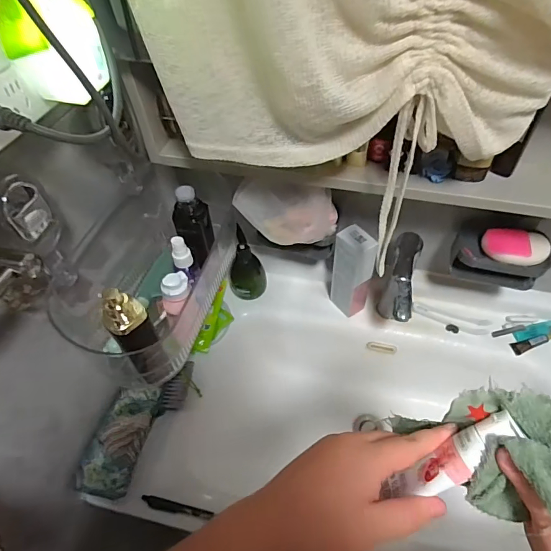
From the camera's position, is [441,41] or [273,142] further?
[273,142]

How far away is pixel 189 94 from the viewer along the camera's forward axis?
0.436 metres

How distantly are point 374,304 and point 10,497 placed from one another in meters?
0.598

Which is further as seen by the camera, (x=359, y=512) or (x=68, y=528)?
(x=68, y=528)

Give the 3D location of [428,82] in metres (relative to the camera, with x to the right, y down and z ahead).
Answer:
(0.134, -0.164, 0.351)

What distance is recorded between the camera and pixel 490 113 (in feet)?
1.233

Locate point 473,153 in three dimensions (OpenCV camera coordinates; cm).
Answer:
(20.3, -12.3, 40.2)

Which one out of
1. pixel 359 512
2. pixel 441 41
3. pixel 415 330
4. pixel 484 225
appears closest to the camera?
pixel 359 512

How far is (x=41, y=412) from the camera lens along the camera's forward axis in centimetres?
48.4

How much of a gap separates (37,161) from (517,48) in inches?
18.14

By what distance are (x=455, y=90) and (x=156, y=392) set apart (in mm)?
546

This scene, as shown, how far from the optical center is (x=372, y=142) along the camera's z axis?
1.702ft

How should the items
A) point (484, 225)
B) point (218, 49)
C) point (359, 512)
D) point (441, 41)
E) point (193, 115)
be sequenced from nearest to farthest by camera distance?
point (359, 512), point (441, 41), point (218, 49), point (193, 115), point (484, 225)

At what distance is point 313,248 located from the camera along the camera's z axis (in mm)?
638

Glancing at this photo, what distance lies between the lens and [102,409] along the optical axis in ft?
1.911

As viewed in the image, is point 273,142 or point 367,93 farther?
point 273,142

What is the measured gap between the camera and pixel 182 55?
41.0cm

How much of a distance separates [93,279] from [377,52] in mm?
503

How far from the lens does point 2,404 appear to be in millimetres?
430

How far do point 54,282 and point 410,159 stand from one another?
0.404 m

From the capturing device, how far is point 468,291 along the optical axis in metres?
0.718

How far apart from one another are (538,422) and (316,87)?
317 millimetres

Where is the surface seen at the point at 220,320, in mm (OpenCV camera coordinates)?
(-97, 86, 726)
